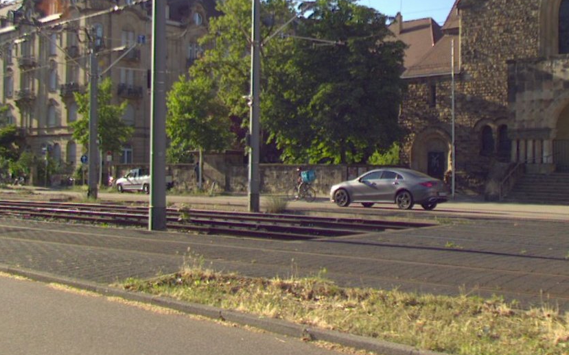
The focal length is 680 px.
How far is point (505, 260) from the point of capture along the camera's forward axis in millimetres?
9753

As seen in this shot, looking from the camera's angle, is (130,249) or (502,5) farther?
(502,5)

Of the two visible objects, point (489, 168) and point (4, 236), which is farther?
point (489, 168)

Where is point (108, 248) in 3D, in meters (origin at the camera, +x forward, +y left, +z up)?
(11.27, 2.87, -1.12)

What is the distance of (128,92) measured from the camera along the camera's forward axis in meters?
66.3

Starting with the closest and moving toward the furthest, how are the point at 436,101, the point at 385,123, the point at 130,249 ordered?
the point at 130,249 < the point at 385,123 < the point at 436,101

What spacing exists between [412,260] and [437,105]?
32115mm

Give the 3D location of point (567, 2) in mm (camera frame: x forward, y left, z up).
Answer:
(36155, -15221, 9139)

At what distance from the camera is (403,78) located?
41982 mm

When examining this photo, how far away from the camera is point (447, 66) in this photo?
41.1m

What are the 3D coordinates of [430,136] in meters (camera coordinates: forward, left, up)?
(41.01, -8.77, 2.45)

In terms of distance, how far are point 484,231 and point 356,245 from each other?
420cm

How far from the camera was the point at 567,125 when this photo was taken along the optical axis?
34872 mm

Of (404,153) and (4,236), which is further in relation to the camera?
(404,153)

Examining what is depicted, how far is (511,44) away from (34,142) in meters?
50.7

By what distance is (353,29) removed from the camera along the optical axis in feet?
124

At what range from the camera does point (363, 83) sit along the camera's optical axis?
3832cm

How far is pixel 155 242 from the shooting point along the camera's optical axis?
11885 mm

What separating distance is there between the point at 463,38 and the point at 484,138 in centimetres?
579

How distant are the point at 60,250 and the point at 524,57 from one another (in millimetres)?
31779

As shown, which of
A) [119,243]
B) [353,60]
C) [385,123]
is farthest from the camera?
[385,123]

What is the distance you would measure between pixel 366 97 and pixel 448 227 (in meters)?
22.7

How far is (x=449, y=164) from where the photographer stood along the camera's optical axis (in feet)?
131
